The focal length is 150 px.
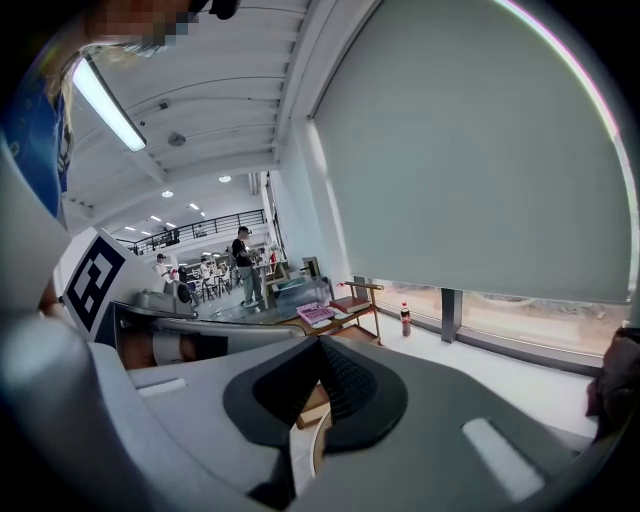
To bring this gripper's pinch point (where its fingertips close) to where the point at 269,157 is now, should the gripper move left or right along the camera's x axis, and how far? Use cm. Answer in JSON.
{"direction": "left", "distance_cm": 84.2}

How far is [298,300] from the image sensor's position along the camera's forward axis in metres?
1.325

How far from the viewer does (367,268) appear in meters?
1.205

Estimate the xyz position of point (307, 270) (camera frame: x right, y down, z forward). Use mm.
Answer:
(-137, 111, 1674)

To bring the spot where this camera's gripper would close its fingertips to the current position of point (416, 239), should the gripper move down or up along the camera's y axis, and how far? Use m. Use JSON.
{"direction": "up", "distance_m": 0.166}

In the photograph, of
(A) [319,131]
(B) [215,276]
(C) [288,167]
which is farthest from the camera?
(B) [215,276]

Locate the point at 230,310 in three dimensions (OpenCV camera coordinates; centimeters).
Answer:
(-179.8, 100.7, 272.5)

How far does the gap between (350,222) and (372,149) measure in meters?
0.596

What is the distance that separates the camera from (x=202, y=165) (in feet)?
6.182

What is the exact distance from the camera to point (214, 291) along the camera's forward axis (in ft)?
12.429

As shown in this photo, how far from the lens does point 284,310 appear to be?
128.7 centimetres

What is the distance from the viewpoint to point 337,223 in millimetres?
1438

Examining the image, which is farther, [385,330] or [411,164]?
[385,330]

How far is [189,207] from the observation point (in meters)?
3.508

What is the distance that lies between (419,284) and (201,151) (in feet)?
10.215

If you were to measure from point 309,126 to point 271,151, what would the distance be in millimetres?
1178

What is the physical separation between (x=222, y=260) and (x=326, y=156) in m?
4.049

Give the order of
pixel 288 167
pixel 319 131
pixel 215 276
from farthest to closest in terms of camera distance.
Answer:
pixel 215 276 > pixel 288 167 > pixel 319 131

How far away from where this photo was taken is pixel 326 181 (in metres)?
1.409

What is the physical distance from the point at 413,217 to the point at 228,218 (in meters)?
4.552

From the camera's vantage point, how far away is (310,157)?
4.479 ft

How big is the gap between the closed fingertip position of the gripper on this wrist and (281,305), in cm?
126.5

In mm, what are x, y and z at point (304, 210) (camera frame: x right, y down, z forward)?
(-171, -559, 1642)

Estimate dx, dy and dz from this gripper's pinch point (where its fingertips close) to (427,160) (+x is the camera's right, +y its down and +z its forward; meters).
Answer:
(0.506, -0.518, 0.436)

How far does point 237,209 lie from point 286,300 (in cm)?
378.4

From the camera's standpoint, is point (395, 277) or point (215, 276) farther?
point (215, 276)

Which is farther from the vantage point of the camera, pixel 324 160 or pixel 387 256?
pixel 324 160
